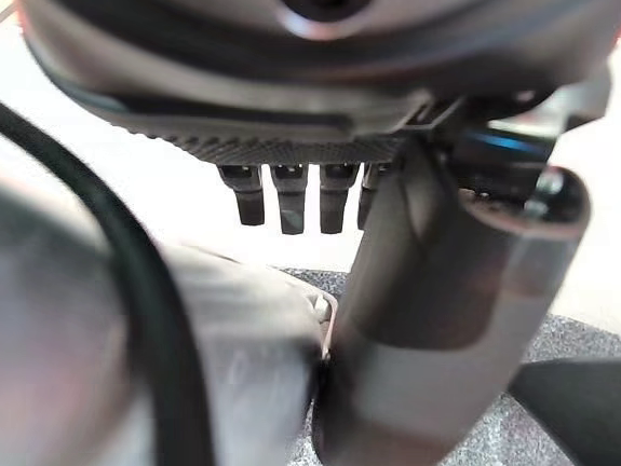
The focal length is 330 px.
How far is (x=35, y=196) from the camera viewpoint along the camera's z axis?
0.046m

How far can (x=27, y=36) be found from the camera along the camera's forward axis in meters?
0.049

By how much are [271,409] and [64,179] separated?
0.226 feet

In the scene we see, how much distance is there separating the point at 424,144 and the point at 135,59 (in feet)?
0.161

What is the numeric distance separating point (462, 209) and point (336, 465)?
0.266 ft

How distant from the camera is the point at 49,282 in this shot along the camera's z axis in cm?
4.6

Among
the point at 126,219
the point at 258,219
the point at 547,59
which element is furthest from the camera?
the point at 258,219

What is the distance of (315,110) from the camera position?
55 mm

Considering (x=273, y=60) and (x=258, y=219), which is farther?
(x=258, y=219)

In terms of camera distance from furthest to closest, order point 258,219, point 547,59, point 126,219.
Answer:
point 258,219
point 126,219
point 547,59

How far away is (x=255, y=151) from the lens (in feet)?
0.265

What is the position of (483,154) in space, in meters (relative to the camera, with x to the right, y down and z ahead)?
(0.029, -0.013, 0.054)

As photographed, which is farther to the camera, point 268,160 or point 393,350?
point 268,160

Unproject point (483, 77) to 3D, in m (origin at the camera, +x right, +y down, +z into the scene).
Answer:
(0.025, -0.023, 0.048)

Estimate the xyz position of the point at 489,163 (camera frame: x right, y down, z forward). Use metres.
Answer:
(0.030, -0.012, 0.054)

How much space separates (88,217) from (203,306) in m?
0.028

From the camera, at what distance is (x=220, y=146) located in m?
0.076

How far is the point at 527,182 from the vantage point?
5.3 cm

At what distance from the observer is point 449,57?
46 mm

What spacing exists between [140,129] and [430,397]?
0.079 meters

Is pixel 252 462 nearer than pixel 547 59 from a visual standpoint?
No

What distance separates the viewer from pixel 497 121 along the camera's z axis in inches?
2.09
